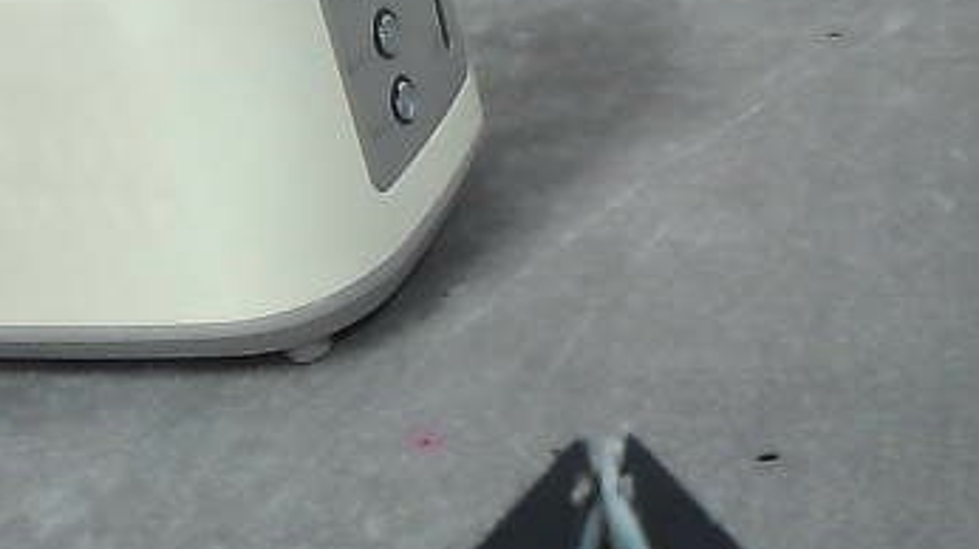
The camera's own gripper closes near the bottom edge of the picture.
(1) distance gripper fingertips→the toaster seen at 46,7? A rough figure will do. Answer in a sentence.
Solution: From the end effector fingertips to the toaster seen at 46,7 it is 237 millimetres.
